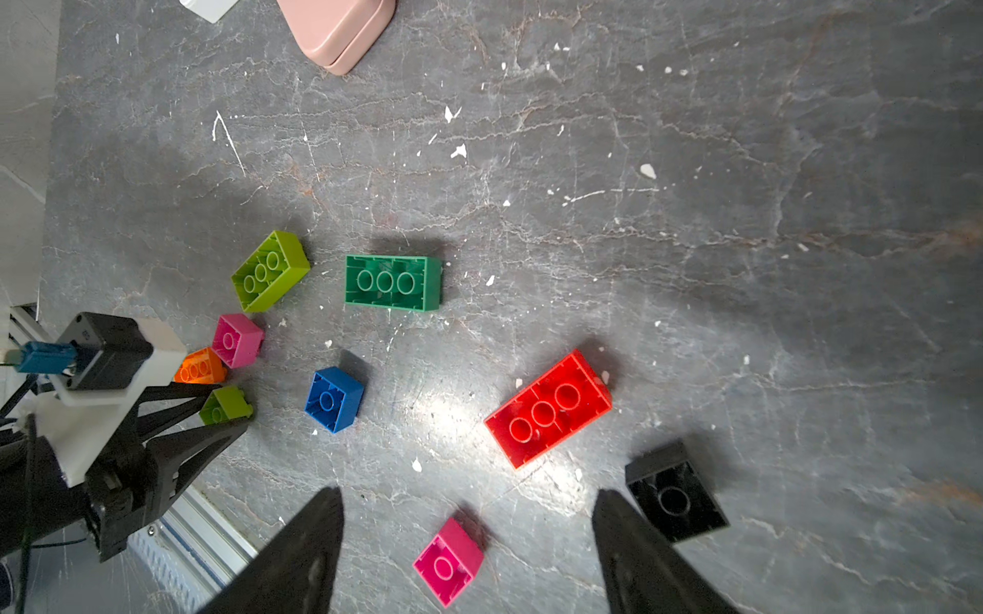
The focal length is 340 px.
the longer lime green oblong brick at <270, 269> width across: 41 millimeters
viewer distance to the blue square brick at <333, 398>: 251 millimeters
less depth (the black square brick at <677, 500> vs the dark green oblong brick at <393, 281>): the black square brick
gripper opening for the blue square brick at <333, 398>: 41 millimeters
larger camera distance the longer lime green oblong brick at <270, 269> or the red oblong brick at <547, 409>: the longer lime green oblong brick
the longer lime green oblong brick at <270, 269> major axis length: 72 millimeters
